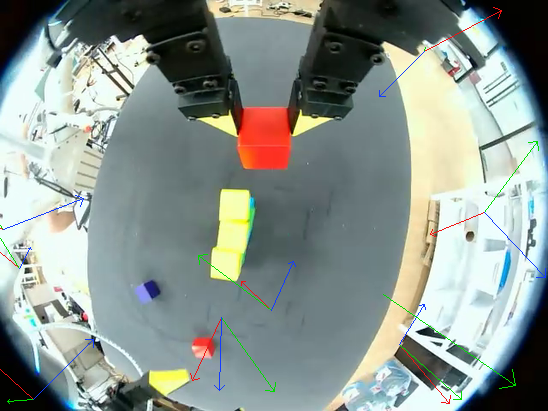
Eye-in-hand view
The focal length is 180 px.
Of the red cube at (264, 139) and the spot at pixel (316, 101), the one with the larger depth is the red cube at (264, 139).
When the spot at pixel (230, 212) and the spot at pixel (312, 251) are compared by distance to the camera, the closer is the spot at pixel (230, 212).
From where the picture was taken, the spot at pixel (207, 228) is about two hundred seventy-two millimetres away.
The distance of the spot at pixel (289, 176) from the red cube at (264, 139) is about one hundred eighty-seven millimetres.
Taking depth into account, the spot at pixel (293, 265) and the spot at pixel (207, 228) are one hundred forty-seven millimetres apart.
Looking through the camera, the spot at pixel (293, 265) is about two hundred sixty-nine millimetres away.
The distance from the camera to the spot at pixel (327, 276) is two hundred sixty-seven millimetres.
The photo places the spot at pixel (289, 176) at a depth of two hundred eighty-three millimetres.
